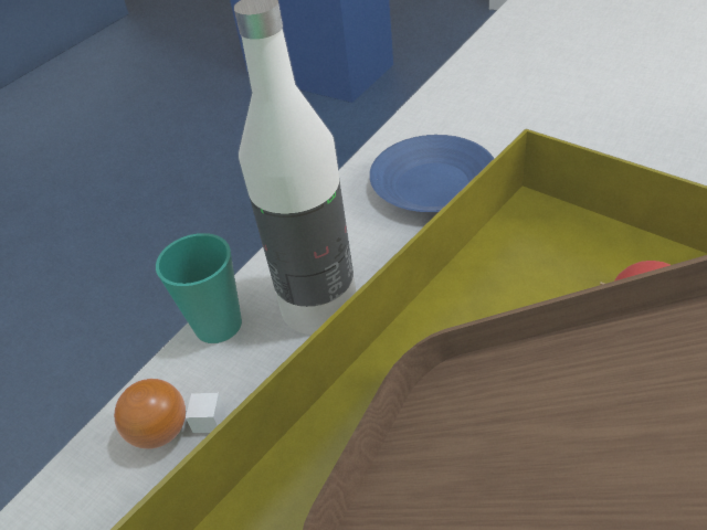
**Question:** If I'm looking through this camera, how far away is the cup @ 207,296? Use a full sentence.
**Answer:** The z-distance from the camera to the cup @ 207,296 is 0.583 m.

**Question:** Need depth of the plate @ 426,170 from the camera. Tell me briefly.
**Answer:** The plate @ 426,170 appears at a camera distance of 0.787 m.

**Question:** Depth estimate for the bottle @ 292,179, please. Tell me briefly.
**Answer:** The scene depth at the bottle @ 292,179 is 0.505 m.

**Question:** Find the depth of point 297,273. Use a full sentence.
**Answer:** From the viewpoint of this photo, point 297,273 is 0.574 m away.

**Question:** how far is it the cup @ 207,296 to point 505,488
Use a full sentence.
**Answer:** In the real scene, the cup @ 207,296 and point 505,488 are separated by 0.304 m, point to point.

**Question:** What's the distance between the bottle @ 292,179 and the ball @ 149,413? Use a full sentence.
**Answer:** Taking depth into account, the bottle @ 292,179 and the ball @ 149,413 are 0.215 m apart.

